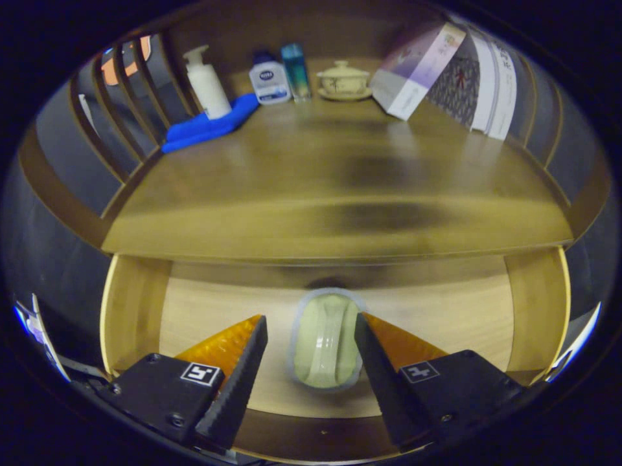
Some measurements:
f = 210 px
Let me know the depth of pixel <235, 190>. Report lengths in cm.

Roughly 16.2 centimeters from the viewpoint.

Please report the distance between the lens and the wooden countertop at pixel <336, 194>. Report lengths in cm.

The camera is 14.3 centimeters from the wooden countertop at pixel <336, 194>.

Could you estimate how far the blue cloth at pixel <207, 126> is from the camera (cm)?

23.1 centimeters.

How far is it from the blue cloth at pixel <207, 126> over to the saucer at pixel <345, 98> (cm)?

About 20.9 centimeters apart.

